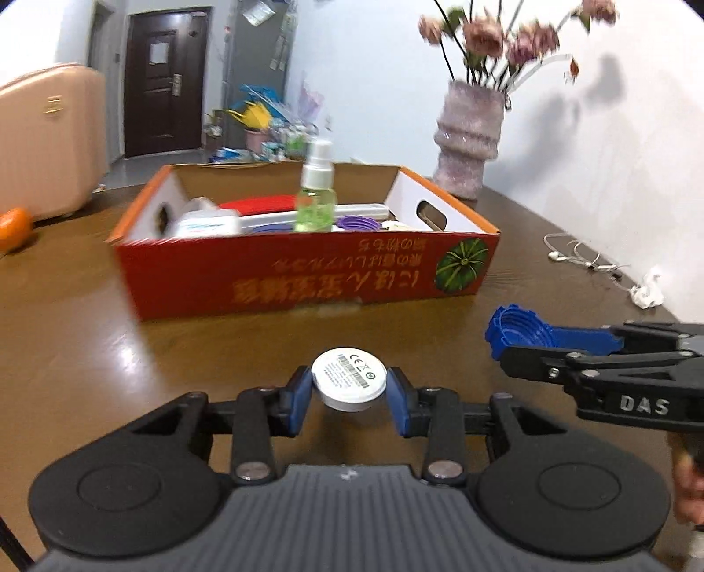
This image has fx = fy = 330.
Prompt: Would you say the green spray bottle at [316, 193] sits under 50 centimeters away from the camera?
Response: yes

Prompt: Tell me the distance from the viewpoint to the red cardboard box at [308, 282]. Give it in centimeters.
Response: The depth is 25.3 centimeters.

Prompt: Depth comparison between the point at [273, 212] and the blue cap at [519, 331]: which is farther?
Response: It would be the point at [273, 212].

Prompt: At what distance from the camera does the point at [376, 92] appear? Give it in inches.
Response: It's 50.4 inches away.

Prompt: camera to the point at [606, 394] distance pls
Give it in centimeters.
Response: About 10.0 centimeters.

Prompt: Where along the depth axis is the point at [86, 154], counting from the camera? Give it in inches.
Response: Around 13.4 inches.

